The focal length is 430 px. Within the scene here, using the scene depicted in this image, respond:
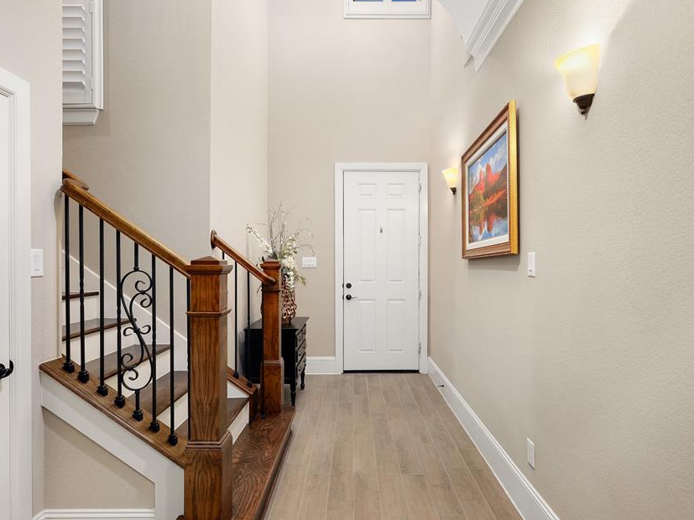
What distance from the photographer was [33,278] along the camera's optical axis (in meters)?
1.80

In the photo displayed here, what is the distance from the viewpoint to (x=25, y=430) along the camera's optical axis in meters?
1.74

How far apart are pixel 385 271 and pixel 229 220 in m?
2.02

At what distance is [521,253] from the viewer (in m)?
2.14

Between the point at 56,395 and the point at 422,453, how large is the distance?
6.78 feet

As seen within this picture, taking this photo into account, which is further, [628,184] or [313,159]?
[313,159]

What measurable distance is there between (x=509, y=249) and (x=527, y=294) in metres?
0.27

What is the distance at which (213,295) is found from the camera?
173 centimetres

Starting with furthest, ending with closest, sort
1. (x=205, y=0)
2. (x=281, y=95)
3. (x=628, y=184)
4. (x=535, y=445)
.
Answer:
(x=281, y=95)
(x=205, y=0)
(x=535, y=445)
(x=628, y=184)

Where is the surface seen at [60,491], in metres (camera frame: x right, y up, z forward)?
(-1.24, -1.00, 1.87)

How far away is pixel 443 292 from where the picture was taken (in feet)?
13.5

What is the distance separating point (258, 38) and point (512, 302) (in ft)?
12.2

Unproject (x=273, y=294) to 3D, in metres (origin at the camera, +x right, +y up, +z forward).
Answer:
(-0.53, -0.26, 3.16)

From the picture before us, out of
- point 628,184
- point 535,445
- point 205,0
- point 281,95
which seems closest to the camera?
point 628,184

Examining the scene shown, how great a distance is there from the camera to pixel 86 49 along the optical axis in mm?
2887

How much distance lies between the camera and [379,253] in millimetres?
4840

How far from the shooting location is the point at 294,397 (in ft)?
11.8

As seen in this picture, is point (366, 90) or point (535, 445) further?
point (366, 90)

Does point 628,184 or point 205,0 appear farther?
point 205,0

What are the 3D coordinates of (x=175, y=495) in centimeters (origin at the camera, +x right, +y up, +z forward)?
(-73, -100, 184)

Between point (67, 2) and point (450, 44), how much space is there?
115 inches

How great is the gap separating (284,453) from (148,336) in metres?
1.19

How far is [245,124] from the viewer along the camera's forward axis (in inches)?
153
